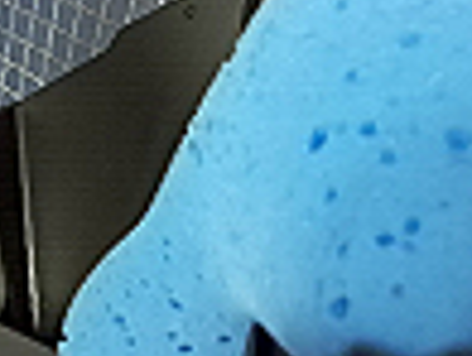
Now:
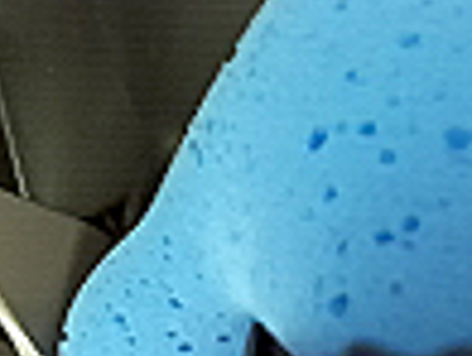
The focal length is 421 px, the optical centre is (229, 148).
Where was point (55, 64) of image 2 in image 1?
[80, 176]
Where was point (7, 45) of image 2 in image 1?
[39, 147]
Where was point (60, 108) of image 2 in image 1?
[79, 215]
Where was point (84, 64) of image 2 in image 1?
[106, 183]
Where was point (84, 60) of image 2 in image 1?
[107, 179]
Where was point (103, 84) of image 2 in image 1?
[121, 204]
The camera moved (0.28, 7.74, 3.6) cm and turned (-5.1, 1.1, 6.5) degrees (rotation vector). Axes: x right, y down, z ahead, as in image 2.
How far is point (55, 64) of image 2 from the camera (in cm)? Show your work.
Match in image 1: (80, 176)
Lens distortion: small
Corrected for the turn = (80, 176) rotated by (5.1, -1.1, -6.5) degrees = (73, 156)
Shift in y = 156 - 64 = 92 px
Pixels from centre = 156 - 148 = 8 px
Depth = (focal length · move down - pixels from centre · move ahead) / shift = (421 · 7.74 - 8 · 3.6) / 92 = (3258.54 - 28.8) / 92 = 3229.74 / 92 = 35.1 cm
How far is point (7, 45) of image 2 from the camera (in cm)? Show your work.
Match in image 1: (39, 147)
Lens distortion: small
Corrected for the turn = (39, 147) rotated by (5.1, -1.1, -6.5) degrees = (28, 132)
Shift in y = 132 - 45 = 87 px
Pixels from centre = 132 - 148 = -16 px
Depth = (focal length · move down - pixels from centre · move ahead) / shift = (421 · 7.74 - (-16) · 3.6) / 87 = (3258.54 - (-57.6)) / 87 = 3316.14 / 87 = 38.1 cm
